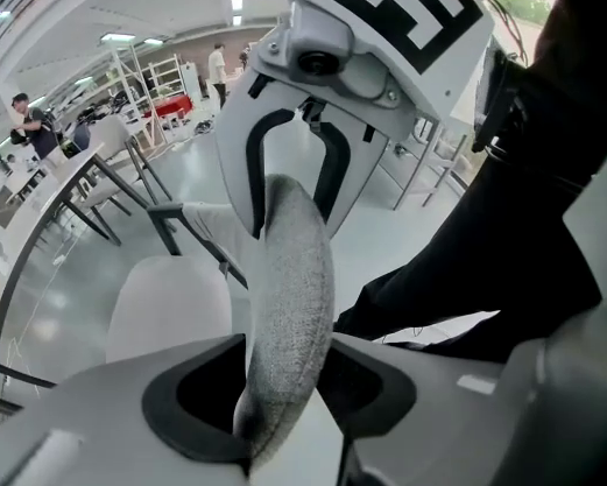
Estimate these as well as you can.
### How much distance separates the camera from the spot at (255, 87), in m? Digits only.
0.07

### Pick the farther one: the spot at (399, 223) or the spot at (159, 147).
spot at (159, 147)

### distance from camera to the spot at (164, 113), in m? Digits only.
2.02

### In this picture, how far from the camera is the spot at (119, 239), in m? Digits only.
0.92

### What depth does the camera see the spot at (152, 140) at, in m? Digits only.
1.89

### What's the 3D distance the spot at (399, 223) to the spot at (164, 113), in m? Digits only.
3.70

